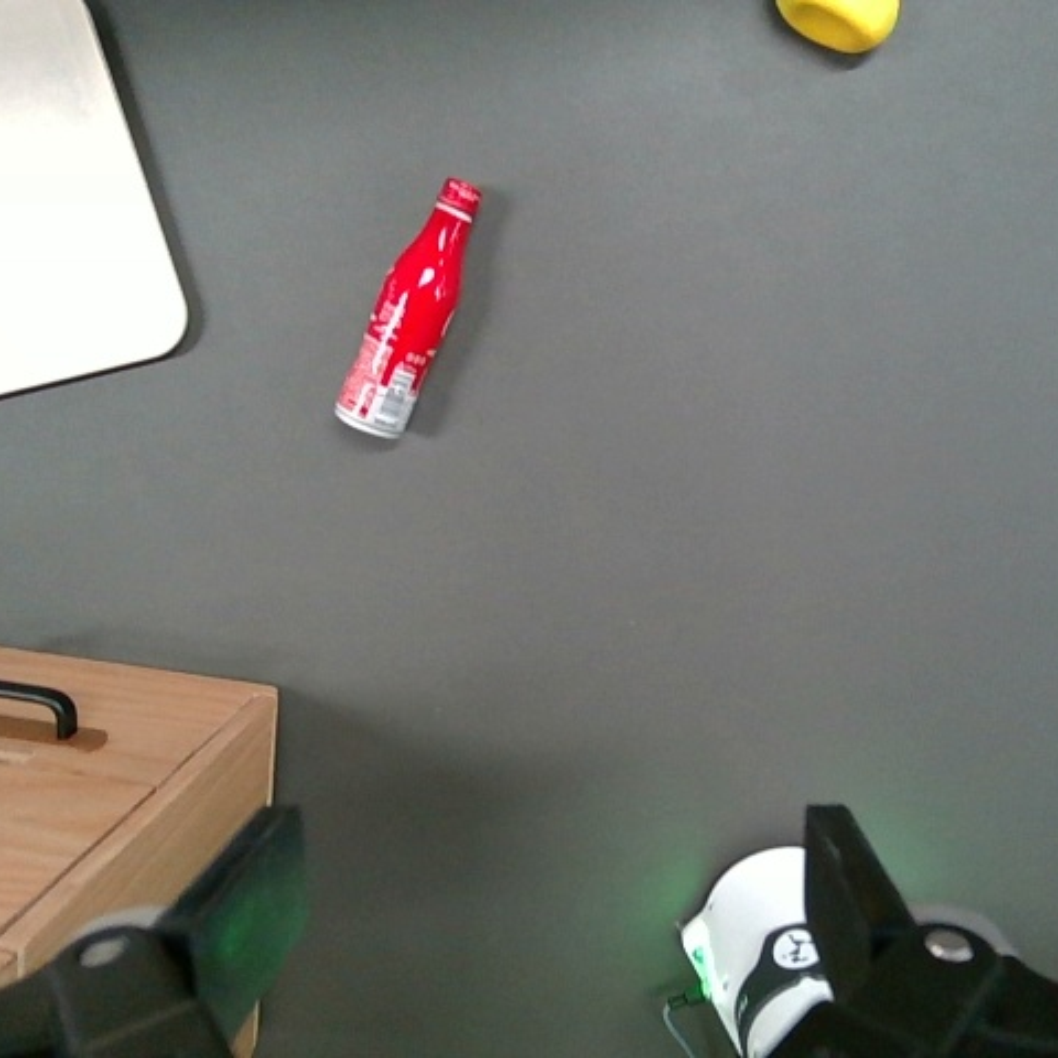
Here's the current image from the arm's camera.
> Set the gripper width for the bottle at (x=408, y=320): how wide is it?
Best guess: 0.051 meters.
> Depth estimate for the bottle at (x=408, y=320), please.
0.591 meters or so.
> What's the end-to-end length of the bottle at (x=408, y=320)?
It comes to about 0.186 meters.
